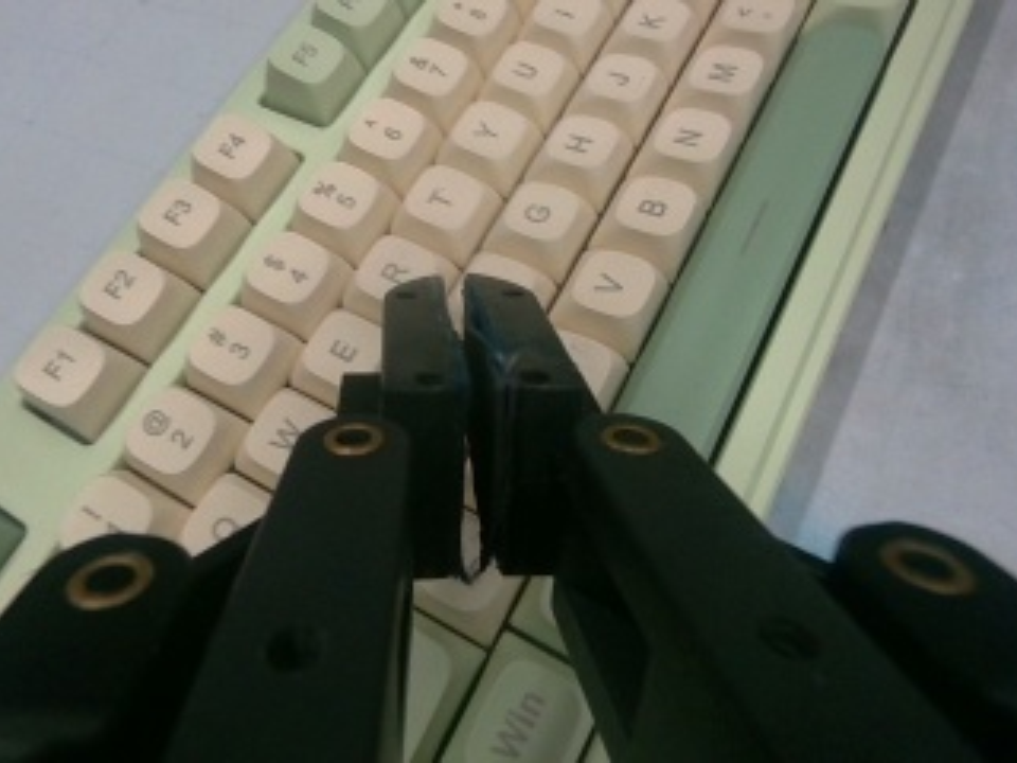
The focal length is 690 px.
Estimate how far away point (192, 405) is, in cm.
12.4
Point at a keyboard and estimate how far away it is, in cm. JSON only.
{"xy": [634, 154], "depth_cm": 14.3}
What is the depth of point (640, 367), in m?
0.122
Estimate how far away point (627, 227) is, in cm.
12.9
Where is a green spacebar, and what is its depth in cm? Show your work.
Location: (684, 383)
Edges: (725, 189), (811, 230)
Size in the image = √((811 − 725)² + (230 − 189)²) = 95 px
Real size ≈ 1.7 cm
Depth = focal length × real size / size in the image = 690 × 1.7 / 95 = 12.3 cm
